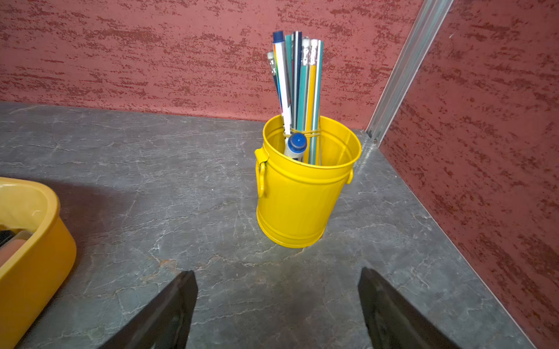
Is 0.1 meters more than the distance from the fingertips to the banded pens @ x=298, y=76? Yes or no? no
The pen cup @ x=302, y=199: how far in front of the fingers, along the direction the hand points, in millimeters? 86 millimeters
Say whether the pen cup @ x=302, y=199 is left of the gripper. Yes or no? no
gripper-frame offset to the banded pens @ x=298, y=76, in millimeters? 19 millimeters right, 80 millimeters up, 131 millimeters forward
